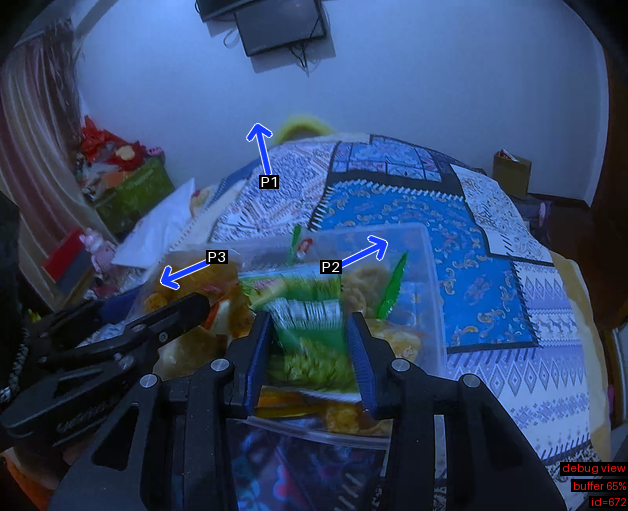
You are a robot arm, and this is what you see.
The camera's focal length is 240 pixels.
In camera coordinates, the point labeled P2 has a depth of 7.0 inches.
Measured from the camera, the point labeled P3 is 5.4 inches away.
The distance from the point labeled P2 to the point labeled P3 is 6.2 inches.
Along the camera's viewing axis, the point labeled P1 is 45.2 inches out.
